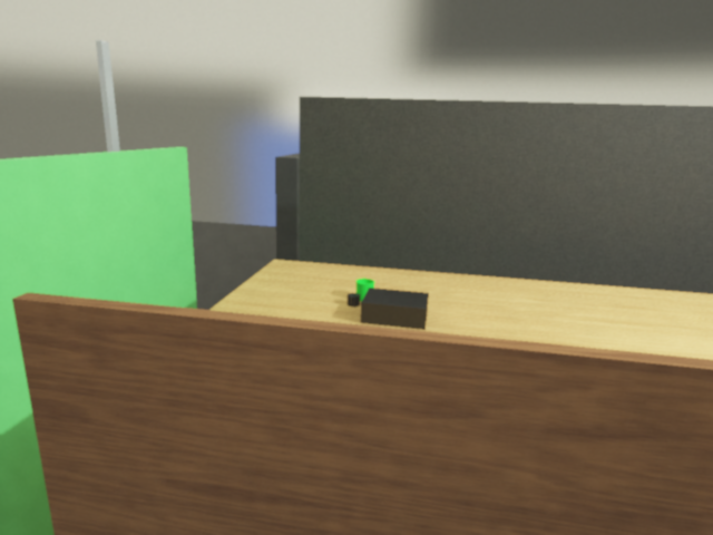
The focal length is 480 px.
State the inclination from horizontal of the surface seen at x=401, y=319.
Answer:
Around 90°.
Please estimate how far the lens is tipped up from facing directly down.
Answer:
Around 74°.
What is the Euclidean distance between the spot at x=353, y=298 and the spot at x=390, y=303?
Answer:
Around 4 inches.
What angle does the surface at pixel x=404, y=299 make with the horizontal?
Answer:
Around 0°.
